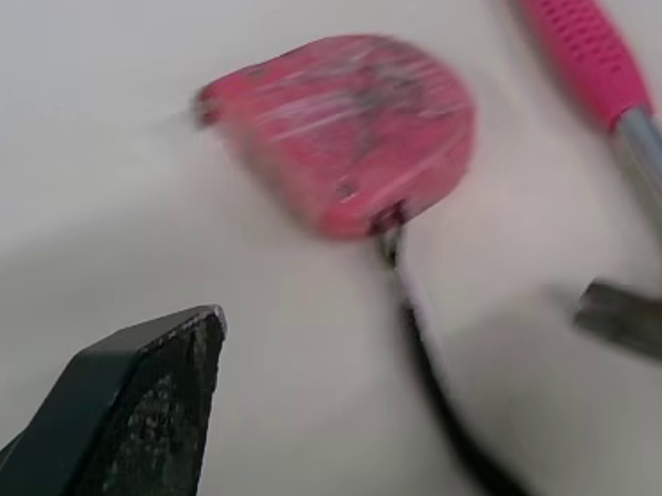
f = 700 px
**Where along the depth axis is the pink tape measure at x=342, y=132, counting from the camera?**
6.4 inches

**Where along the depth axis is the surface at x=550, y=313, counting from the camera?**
5.6 inches

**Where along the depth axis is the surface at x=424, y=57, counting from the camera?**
7.0 inches

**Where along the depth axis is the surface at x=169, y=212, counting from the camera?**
6.5 inches

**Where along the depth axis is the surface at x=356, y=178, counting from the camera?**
6.1 inches

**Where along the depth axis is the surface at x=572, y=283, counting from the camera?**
5.8 inches

